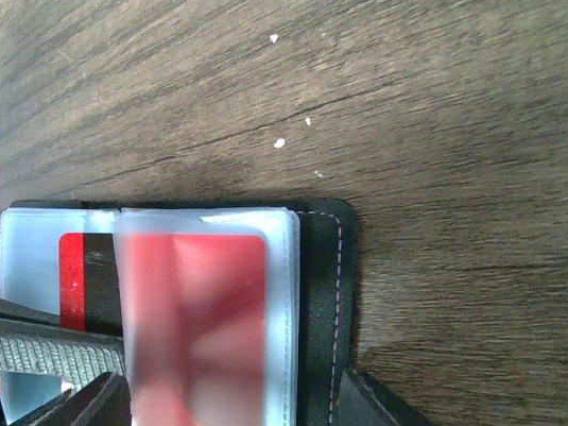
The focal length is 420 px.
Input: Nudging the striped card at (73, 275) so it sits further from the image's vertical centre line means moving it which way, left or right?
Output: left
Input: If each half of the frame held a separate inventory, which half's inventory, left or right, would contain the striped card at (73, 275)?
Output: left
